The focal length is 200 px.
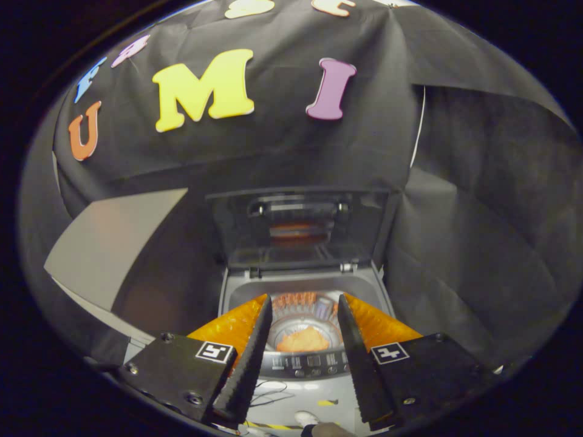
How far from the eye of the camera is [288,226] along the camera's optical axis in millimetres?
372

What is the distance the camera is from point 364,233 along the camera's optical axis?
38.9 cm

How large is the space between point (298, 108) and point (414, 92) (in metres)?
0.46

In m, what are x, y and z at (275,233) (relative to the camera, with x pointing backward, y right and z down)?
(-0.380, -0.032, 0.033)

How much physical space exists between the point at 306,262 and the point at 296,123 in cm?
53.2

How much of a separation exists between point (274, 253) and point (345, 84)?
0.69 m

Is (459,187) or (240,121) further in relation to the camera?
(240,121)

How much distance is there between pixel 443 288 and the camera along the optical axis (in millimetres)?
518

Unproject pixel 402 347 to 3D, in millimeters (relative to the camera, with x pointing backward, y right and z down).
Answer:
(-58, 48, 68)

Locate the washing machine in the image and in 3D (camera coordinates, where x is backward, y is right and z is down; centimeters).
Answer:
[304, 288], at (-44.0, 2.8, 19.2)

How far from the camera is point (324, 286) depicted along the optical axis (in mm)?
437

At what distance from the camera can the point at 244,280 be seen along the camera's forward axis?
416 mm

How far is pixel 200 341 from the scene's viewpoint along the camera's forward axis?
0.226ft

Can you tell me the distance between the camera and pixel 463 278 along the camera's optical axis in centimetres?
43.5

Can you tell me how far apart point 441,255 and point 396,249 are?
0.725 feet

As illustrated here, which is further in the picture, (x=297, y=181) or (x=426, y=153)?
(x=297, y=181)

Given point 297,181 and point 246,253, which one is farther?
point 297,181

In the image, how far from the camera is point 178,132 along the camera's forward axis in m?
0.54
